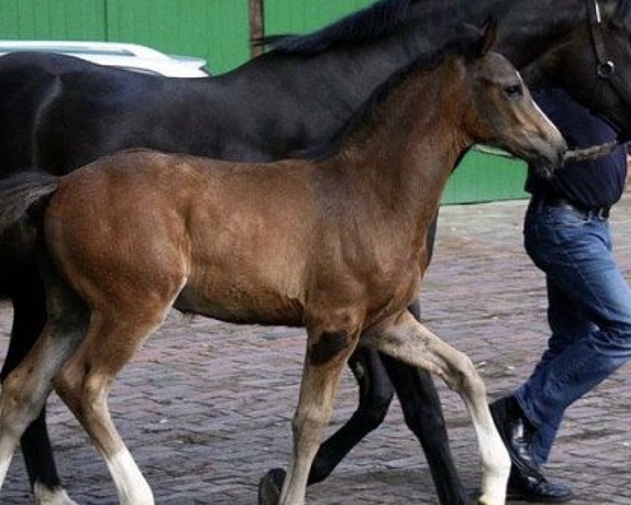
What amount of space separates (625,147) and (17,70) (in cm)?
242

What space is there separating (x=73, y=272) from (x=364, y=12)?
5.93 feet

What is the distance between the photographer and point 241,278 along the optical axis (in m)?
6.16

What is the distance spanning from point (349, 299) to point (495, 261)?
9.28 m

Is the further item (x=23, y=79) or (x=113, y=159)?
(x=23, y=79)

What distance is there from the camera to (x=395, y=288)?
622 cm

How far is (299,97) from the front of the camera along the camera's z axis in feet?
23.6

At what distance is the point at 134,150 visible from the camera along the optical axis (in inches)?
253

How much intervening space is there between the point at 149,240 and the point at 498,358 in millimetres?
5076

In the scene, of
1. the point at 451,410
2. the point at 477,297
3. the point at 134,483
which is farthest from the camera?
the point at 477,297

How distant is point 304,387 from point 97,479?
1934 millimetres

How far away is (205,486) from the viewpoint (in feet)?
25.3

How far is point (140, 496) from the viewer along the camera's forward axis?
19.9ft

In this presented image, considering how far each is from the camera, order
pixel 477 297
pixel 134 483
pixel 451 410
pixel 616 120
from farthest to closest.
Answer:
1. pixel 477 297
2. pixel 451 410
3. pixel 616 120
4. pixel 134 483

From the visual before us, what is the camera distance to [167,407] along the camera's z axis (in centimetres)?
955

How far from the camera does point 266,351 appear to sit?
1124 centimetres

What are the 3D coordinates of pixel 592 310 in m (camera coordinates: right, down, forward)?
(1.08, 0.22, 7.43)

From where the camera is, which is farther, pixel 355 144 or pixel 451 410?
pixel 451 410

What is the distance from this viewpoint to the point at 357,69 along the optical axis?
23.8ft

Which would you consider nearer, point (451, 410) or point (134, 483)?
point (134, 483)

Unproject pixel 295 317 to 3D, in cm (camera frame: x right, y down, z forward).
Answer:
(-7, 21, 625)

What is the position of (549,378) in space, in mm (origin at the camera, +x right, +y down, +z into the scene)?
(938, 504, 7633)

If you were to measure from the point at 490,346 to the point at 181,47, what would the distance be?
7530mm
